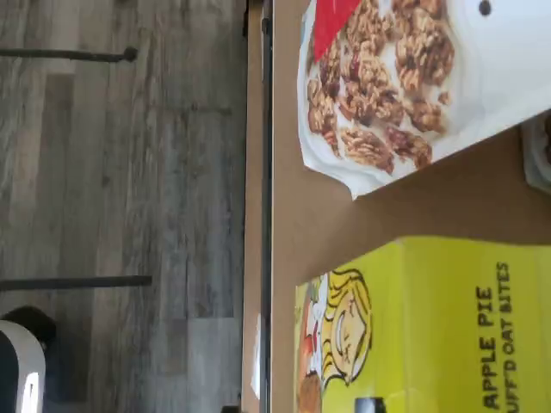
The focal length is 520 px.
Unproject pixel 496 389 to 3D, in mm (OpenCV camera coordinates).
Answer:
(50, 41, 123)

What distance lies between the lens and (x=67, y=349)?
0.937 meters

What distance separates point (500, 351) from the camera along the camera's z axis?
0.125m

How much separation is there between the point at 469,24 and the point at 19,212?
3.262 ft

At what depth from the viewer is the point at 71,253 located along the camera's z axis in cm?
97.6

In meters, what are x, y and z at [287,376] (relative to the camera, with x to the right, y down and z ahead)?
(0.003, 0.082, 0.267)

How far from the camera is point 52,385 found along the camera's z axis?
92.1 centimetres

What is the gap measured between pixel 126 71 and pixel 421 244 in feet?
3.439

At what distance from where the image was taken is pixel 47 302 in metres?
0.952

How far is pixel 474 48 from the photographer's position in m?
0.161

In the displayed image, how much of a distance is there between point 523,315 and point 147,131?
993 millimetres

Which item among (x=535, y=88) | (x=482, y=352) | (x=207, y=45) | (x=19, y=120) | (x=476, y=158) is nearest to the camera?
(x=482, y=352)

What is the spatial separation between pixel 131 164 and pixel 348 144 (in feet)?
2.787

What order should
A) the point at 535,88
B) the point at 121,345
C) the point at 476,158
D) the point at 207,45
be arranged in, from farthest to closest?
the point at 207,45 > the point at 121,345 > the point at 476,158 > the point at 535,88

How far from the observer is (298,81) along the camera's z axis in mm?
287

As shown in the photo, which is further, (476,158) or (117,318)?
(117,318)

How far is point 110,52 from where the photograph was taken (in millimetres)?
1076

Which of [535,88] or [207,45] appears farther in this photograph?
[207,45]

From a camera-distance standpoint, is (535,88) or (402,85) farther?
(402,85)

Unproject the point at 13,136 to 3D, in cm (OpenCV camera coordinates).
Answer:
(-52.4, -15.5, 101.6)

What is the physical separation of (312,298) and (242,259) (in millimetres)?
785

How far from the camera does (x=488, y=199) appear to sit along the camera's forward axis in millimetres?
301

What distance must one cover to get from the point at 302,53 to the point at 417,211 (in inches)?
4.29
